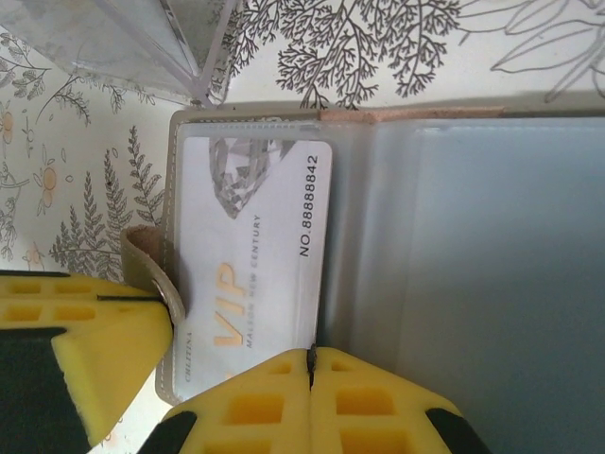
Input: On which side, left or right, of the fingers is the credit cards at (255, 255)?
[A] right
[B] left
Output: B
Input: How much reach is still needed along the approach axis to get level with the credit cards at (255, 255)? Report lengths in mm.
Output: 20 mm
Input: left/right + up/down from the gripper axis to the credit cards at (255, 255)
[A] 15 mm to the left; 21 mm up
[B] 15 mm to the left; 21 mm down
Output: A
